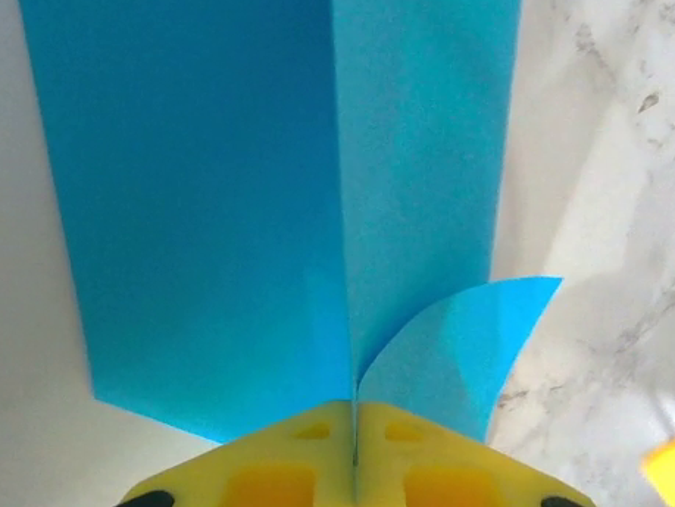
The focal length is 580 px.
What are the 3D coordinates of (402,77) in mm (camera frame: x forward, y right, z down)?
(105, 12, -32)

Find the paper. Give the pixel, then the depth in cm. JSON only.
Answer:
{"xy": [208, 155], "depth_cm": 8.5}

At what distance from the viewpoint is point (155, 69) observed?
0.248 ft

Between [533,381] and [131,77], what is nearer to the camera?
[131,77]

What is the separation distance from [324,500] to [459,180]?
84 mm

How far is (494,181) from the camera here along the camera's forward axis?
139 millimetres

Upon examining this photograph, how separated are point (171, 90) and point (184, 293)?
0.100 ft

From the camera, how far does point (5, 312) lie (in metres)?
0.07

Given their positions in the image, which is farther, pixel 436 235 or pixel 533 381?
pixel 533 381

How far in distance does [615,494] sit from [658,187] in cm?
21.4

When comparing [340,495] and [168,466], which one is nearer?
[340,495]

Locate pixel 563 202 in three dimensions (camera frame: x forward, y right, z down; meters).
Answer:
(0.169, 0.067, -0.015)

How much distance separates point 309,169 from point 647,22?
0.14 metres

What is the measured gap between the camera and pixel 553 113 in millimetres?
149

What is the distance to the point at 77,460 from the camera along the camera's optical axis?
8.5cm

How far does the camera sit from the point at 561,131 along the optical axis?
154mm

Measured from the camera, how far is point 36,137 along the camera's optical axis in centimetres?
6.8

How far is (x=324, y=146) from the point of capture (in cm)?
9.8
